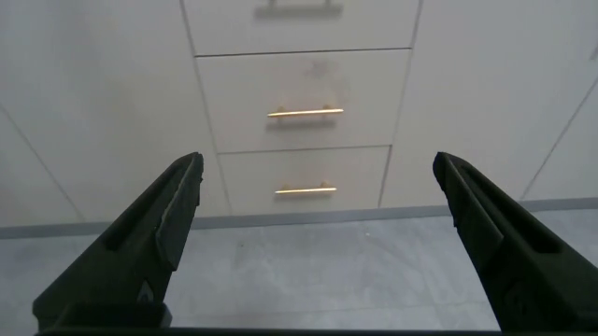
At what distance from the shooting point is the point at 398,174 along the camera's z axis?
79.9 cm

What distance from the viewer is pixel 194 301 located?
75.6 centimetres

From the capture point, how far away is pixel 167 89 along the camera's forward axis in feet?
2.006

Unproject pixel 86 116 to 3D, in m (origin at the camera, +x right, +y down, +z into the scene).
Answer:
(-0.452, -0.107, 0.648)

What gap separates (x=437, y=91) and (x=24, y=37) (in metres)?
0.792

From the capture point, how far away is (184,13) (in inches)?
20.44

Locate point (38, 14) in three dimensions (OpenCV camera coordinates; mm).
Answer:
(-439, -257, 514)

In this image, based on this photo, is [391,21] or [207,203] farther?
[207,203]

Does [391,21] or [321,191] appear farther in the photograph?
[321,191]

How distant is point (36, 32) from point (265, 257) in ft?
2.262

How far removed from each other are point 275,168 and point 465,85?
462mm

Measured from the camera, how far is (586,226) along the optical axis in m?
0.905

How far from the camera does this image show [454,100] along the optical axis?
658mm

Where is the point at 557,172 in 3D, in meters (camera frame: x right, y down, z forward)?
(0.702, 0.017, 0.816)

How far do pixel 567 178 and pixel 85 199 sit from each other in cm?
132.5

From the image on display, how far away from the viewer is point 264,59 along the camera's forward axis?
57.9 centimetres

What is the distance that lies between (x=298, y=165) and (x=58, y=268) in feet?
2.387

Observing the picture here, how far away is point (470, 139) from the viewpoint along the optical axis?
28.83 inches

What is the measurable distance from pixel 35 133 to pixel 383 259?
2.942ft

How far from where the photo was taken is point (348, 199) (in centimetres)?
85.5
